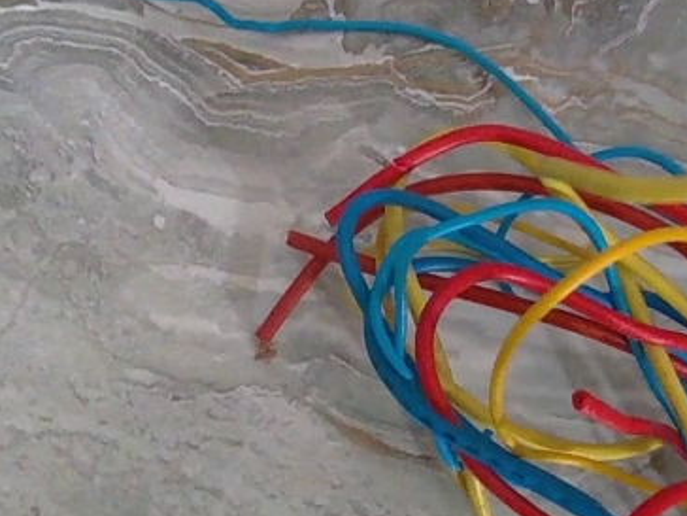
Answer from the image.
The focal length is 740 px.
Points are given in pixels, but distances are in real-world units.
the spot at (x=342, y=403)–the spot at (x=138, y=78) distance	77 mm
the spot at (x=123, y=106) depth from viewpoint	149 mm
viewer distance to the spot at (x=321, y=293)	149 mm
